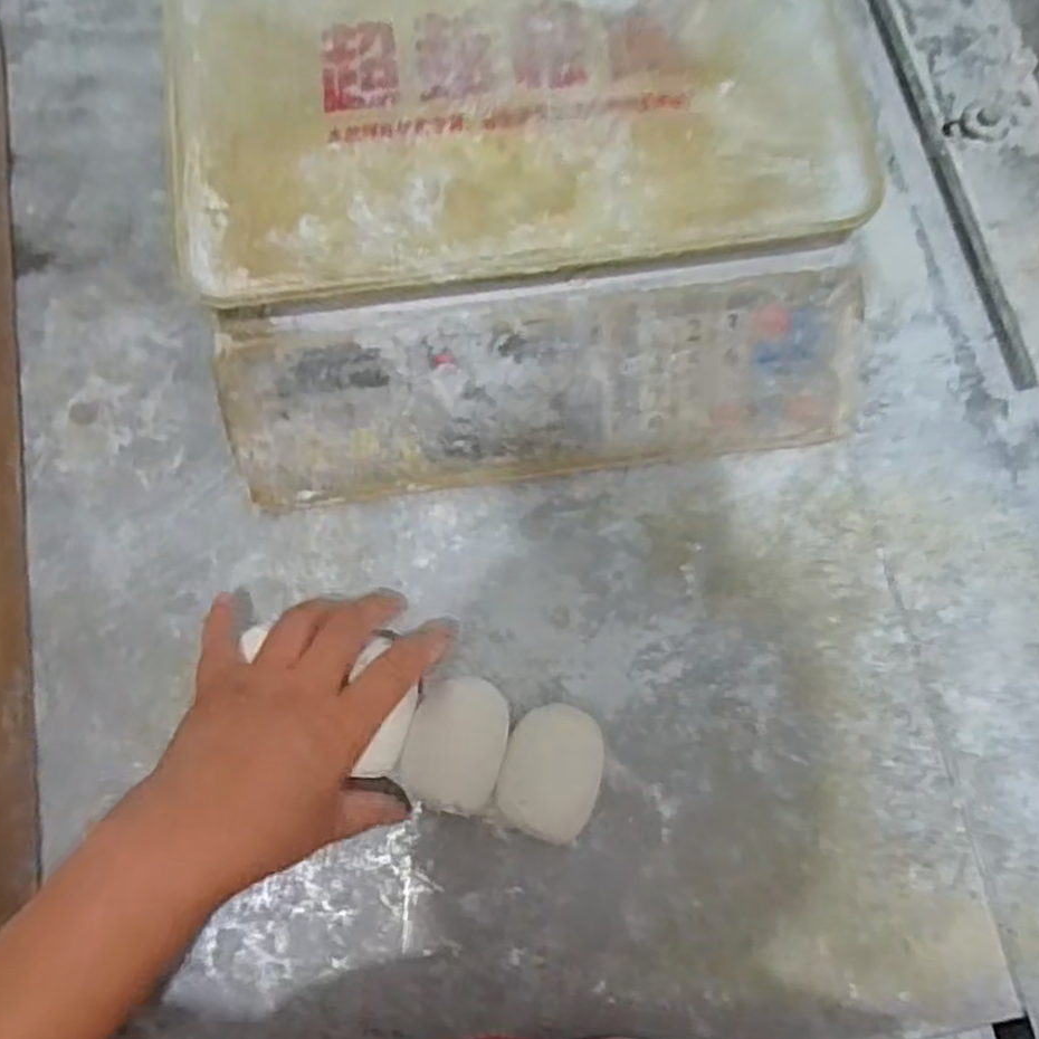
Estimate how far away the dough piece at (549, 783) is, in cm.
41.4
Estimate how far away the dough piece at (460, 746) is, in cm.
41.6
